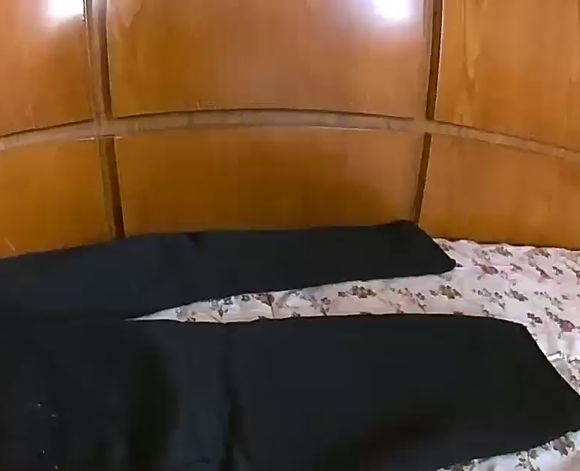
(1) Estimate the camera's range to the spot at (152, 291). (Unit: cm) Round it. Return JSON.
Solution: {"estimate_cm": 40}
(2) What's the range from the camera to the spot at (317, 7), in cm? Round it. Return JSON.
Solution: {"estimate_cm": 49}
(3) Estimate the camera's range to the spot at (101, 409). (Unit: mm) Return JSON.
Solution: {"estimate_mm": 269}
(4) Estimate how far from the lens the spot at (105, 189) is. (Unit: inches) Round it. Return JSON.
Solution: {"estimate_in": 20}
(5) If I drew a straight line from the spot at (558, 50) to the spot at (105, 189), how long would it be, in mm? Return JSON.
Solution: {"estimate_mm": 659}
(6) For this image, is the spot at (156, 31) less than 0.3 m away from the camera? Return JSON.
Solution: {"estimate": false}
